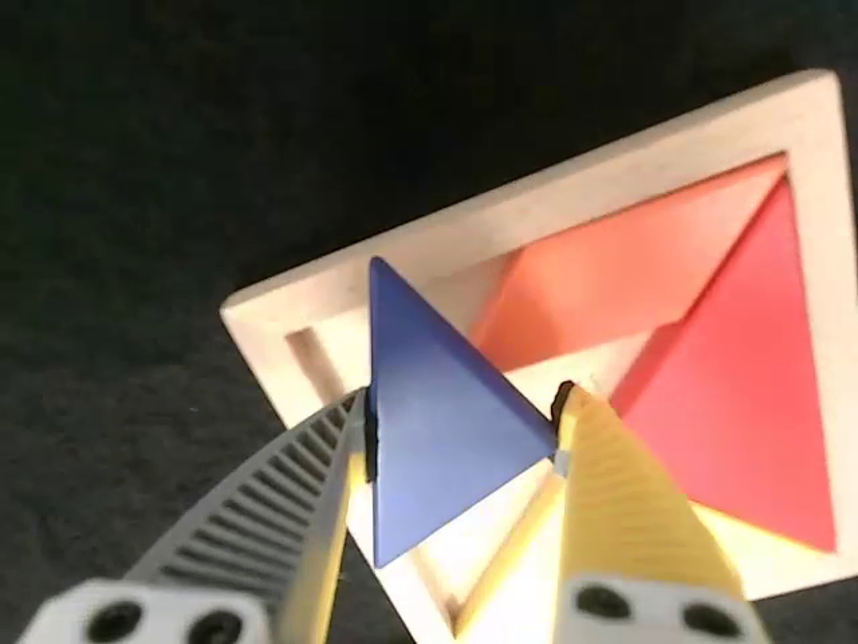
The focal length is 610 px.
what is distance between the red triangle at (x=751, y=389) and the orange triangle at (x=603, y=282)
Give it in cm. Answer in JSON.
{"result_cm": 4.2}
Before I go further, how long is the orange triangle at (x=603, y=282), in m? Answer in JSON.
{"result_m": 0.054}
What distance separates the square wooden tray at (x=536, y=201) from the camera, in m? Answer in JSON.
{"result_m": 0.112}
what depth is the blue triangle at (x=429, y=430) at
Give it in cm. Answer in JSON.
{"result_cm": 10.9}
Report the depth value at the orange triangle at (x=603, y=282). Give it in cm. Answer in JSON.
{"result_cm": 12.0}
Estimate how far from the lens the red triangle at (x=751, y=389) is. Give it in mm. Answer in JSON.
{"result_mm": 129}
